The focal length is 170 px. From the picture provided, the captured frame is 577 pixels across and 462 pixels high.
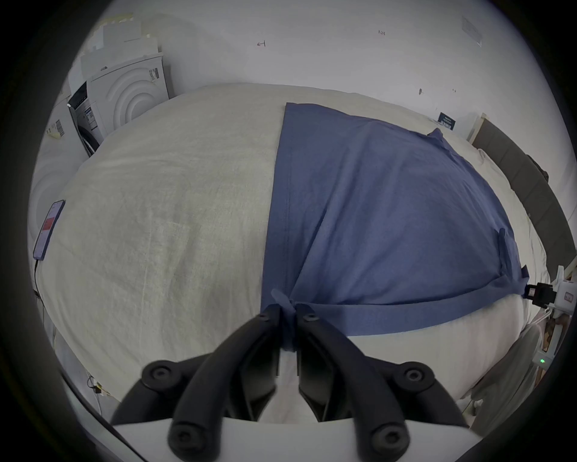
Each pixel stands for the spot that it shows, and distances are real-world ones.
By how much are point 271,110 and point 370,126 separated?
233mm

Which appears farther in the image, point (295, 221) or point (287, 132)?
point (287, 132)

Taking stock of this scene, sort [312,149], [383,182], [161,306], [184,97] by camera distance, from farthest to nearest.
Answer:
[184,97], [312,149], [383,182], [161,306]

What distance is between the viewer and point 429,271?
15.4 cm

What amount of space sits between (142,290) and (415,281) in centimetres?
27.4

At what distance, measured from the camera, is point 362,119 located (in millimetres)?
353

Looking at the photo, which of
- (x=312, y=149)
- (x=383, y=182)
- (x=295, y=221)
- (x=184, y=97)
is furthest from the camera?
(x=184, y=97)

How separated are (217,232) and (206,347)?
0.101 metres

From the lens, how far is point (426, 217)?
198 mm

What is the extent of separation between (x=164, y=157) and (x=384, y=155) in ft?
1.276

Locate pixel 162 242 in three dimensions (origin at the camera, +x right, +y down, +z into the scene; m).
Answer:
(-0.125, 0.011, 0.140)

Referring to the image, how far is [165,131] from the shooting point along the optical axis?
28.7cm

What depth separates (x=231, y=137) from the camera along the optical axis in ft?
0.825

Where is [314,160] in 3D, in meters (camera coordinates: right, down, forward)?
(0.039, -0.106, 0.241)

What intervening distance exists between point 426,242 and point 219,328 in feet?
0.811

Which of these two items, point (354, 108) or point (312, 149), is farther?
point (354, 108)

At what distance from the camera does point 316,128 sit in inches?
10.88

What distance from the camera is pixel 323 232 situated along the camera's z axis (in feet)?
0.558

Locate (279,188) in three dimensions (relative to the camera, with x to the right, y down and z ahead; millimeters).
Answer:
(-10, -50, 195)

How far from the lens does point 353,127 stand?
0.975 ft

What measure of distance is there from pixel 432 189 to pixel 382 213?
16.6 centimetres

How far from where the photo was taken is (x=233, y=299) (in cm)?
12.0

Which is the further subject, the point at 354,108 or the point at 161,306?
the point at 354,108
